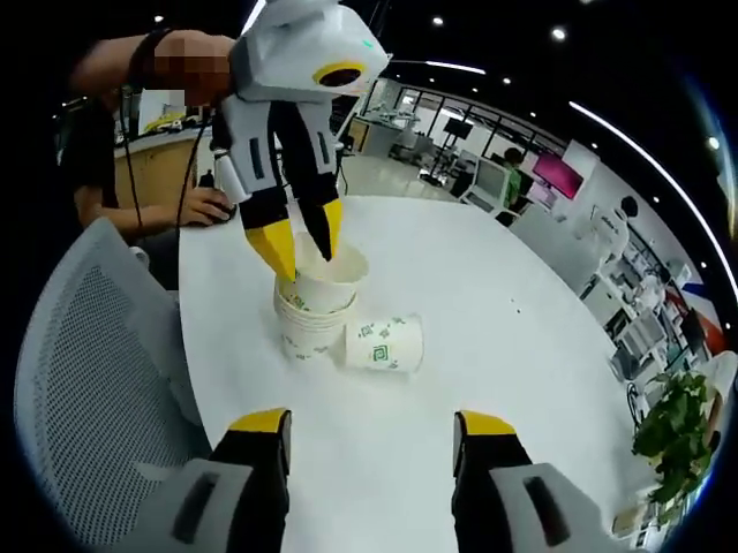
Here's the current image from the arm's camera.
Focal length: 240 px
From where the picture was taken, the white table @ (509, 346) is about 0.391 metres away.
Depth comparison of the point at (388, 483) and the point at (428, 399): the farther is the point at (428, 399).
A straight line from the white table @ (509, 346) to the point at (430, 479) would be 0.291 metres long.
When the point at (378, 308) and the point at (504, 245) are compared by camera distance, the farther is the point at (504, 245).
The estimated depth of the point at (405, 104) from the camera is 4.474 metres.
